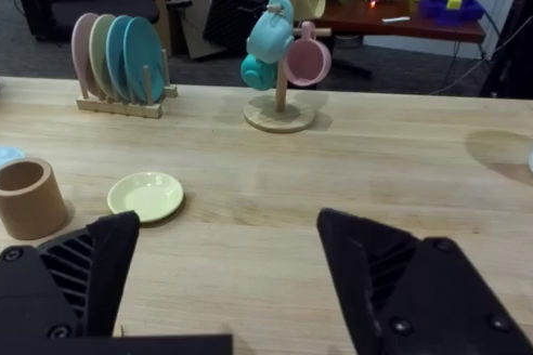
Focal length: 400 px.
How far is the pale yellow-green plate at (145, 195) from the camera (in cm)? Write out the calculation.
True size ≈ 8.1 cm
Opposite edges: (106, 199), (183, 199)
Size in the image = 183 - 106 = 77 px
Depth = focal length * true size / size in the image = 400 * 8.1 / 77 = 42.1 cm
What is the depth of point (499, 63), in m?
1.742
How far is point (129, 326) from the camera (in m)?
0.314
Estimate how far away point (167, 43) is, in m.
2.905
